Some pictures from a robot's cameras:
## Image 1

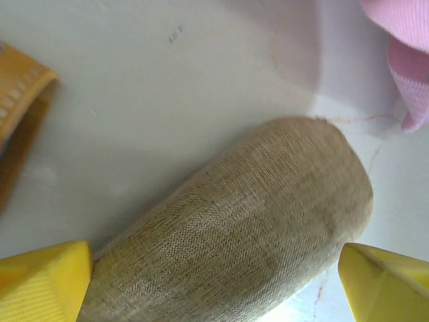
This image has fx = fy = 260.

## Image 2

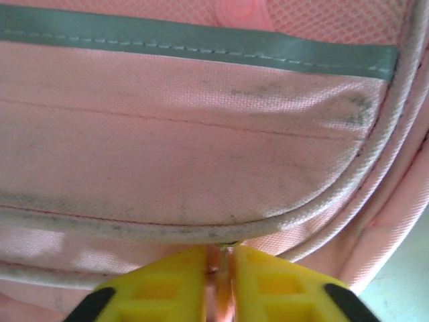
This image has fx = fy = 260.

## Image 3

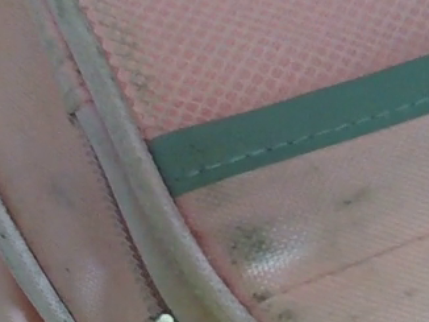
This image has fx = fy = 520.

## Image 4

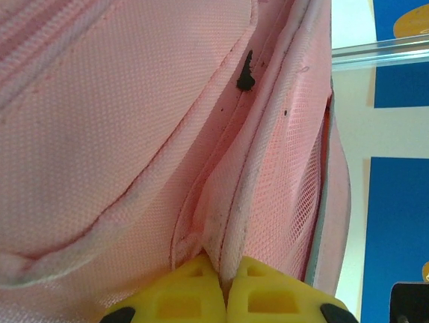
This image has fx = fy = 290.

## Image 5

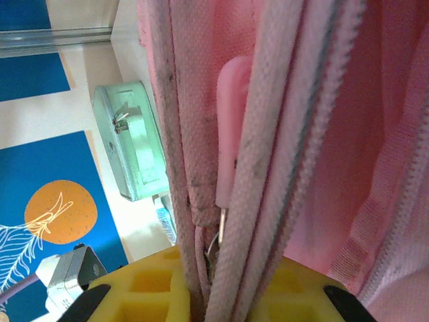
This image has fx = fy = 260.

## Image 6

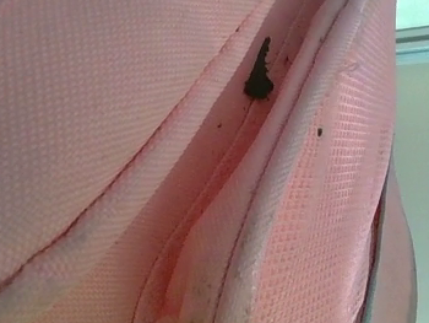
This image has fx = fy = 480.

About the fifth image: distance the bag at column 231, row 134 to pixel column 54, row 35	0.765 m
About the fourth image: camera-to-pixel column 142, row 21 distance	0.067 m
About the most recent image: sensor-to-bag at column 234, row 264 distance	0.080 m
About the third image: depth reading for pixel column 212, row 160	0.079 m
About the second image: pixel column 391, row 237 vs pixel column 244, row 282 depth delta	0.030 m
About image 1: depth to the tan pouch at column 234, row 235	0.101 m
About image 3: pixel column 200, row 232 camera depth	0.079 m
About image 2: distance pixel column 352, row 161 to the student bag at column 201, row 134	0.047 m
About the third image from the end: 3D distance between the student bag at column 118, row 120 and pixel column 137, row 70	0.012 m
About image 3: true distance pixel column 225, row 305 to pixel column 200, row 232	0.012 m
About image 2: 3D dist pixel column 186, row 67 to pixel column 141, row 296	0.063 m
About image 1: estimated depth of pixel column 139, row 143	0.106 m
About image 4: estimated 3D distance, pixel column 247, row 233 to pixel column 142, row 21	0.058 m
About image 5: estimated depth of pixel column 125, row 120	0.516 m
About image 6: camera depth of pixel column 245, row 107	0.108 m
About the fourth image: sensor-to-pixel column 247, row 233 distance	0.078 m
